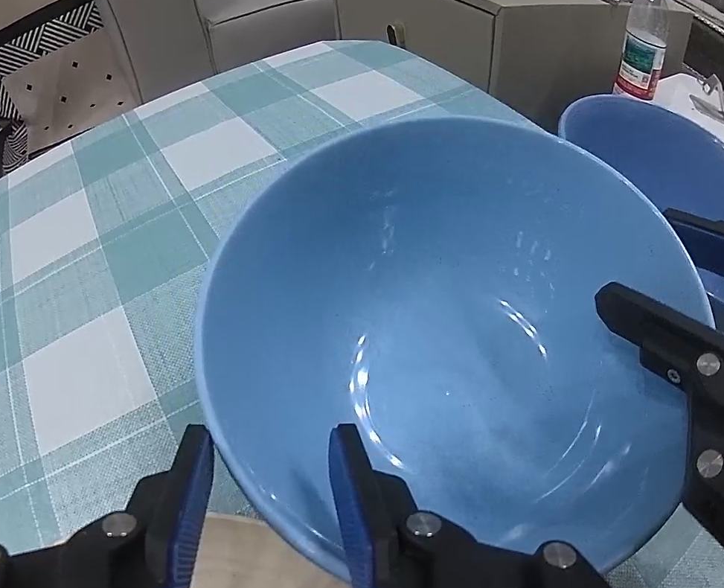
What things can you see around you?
I can see two bowls, a table with a checked cloth, a bottle with a label, a patterned cushion or chair seat, pale furniture, and black gripper fingers.
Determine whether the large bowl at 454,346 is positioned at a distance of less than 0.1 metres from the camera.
No.
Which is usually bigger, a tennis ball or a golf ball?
A tennis ball
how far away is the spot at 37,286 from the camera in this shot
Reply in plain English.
Approximately 0.263 metres.
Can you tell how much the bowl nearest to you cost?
No, I can't tell its price from the photo.
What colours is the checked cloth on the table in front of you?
Teal and white
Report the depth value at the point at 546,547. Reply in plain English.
Looks like 0.070 metres.
